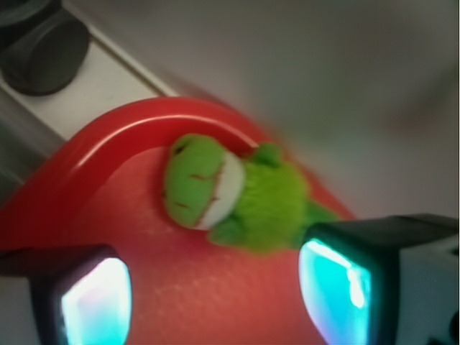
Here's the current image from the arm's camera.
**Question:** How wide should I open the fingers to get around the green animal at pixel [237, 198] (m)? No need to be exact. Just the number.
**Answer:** 0.04

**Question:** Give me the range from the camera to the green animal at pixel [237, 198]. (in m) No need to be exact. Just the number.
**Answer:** 0.09

